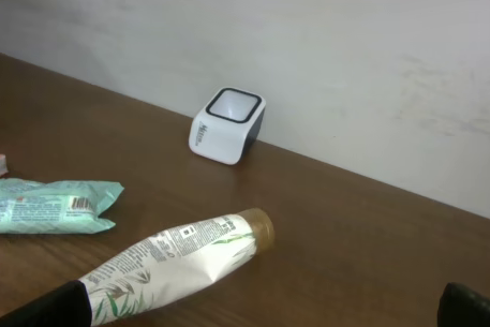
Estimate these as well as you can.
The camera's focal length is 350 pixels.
How much reach is still needed along the approach axis to get level with the tube at x=182, y=258? [millimeters] Format: JSON

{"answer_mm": 170}

How should I move, left or right, to get my gripper in line with the tube at x=182, y=258? Format: JSON

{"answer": "left"}

